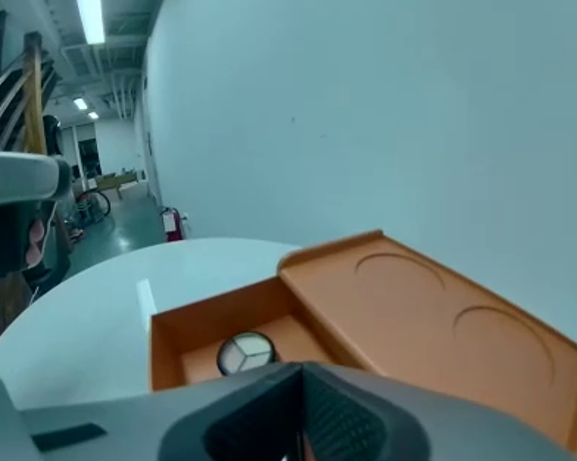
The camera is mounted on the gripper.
camera-to-point (286, 280) distance:
19 centimeters
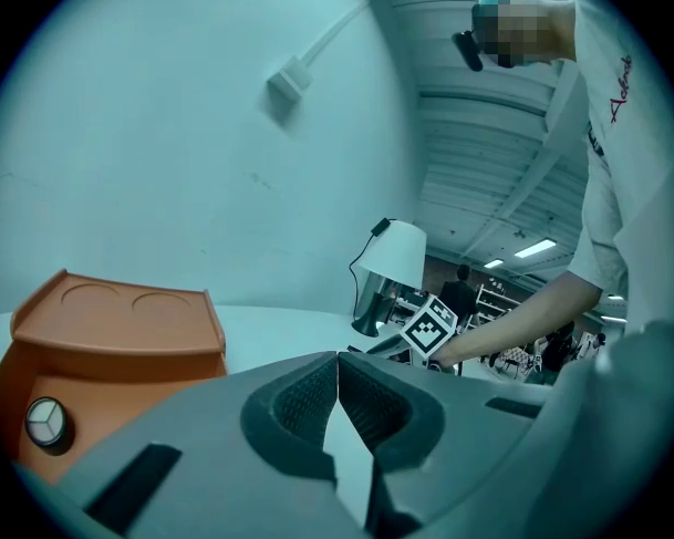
camera-to-point (349, 172) distance:
60 centimeters
